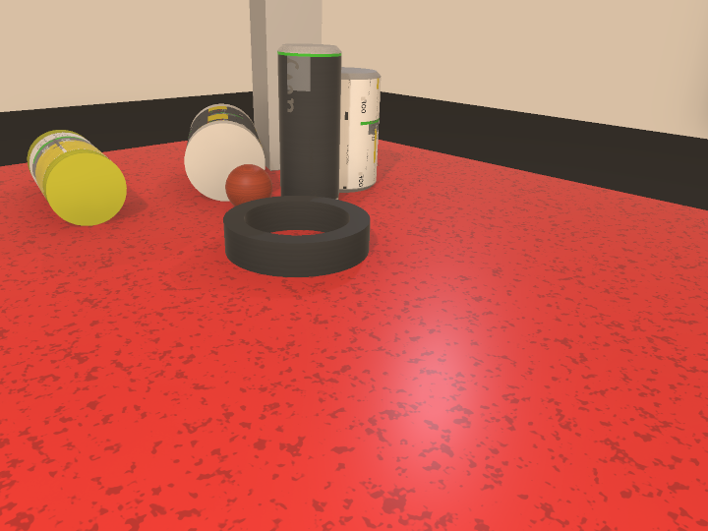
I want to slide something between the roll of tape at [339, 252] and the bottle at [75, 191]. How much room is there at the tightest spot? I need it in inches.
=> About 3.8 inches.
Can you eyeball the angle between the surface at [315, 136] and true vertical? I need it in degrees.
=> About 0 deg.
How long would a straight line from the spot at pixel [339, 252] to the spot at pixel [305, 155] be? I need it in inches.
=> About 5.5 inches.
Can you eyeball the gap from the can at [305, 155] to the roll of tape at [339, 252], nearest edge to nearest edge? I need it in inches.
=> About 1.4 inches.
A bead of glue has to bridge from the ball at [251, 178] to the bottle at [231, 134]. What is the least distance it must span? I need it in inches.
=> About 0.3 inches.
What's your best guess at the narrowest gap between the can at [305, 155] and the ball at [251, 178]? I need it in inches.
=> About 0.5 inches.
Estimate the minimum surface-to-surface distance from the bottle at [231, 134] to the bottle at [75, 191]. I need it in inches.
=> About 2.2 inches.
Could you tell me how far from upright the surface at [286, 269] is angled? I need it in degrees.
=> About 0 deg.
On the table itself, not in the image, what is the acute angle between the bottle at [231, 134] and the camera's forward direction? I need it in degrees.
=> About 13 deg.
